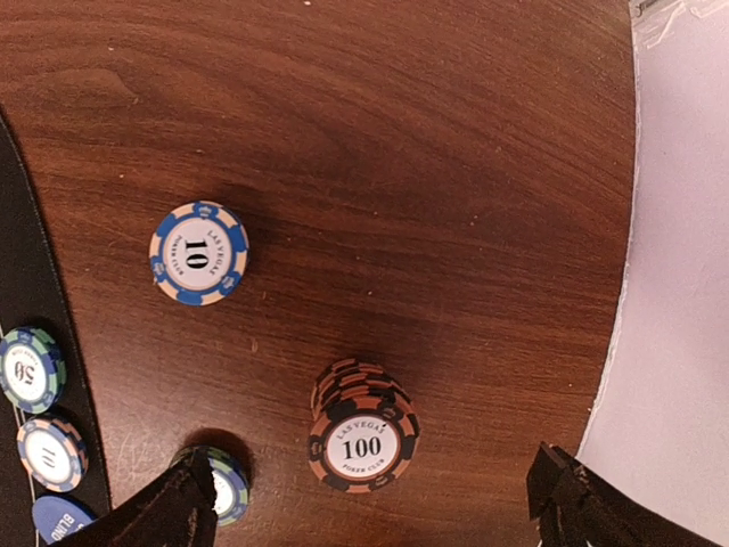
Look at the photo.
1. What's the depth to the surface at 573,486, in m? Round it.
Roughly 0.07 meters.
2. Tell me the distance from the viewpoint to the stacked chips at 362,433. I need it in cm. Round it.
Roughly 13 centimeters.
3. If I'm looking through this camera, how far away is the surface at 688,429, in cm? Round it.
Roughly 16 centimeters.
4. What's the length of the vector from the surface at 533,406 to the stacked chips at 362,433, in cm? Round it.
Roughly 11 centimeters.
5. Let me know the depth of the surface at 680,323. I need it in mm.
Roughly 187 millimeters.
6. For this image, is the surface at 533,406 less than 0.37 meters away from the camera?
Yes.
